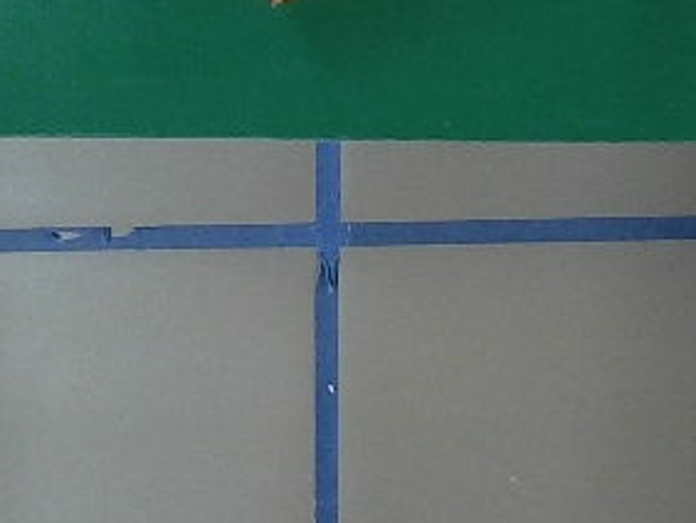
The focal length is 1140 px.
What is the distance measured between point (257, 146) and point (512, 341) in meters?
0.134

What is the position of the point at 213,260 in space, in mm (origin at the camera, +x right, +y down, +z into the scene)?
(-55, -1, 464)

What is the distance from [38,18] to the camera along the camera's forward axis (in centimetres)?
35.6

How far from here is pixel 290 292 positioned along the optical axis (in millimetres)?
470

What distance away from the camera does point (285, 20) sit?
0.361 m

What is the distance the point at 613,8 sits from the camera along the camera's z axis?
0.364 m

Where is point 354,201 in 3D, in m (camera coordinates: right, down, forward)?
(0.002, -0.024, 0.458)

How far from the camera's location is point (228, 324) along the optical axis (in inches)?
18.67

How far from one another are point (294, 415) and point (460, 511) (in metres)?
0.085

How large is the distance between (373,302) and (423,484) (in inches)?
3.46

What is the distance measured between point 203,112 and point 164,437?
0.584 feet

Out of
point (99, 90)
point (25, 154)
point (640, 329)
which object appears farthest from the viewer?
point (640, 329)

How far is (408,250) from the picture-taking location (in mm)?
466

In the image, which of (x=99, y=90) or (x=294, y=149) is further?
(x=294, y=149)

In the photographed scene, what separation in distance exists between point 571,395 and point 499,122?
163 millimetres

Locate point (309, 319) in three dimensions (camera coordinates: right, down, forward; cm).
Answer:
(-1.6, 2.4, 47.5)

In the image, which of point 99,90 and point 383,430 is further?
point 383,430

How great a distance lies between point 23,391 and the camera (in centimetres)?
48.1

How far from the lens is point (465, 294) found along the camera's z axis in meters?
0.474

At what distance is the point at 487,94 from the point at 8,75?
0.511ft

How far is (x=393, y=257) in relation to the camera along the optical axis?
46.7 cm

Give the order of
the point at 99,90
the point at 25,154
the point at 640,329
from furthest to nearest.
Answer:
the point at 640,329 → the point at 25,154 → the point at 99,90
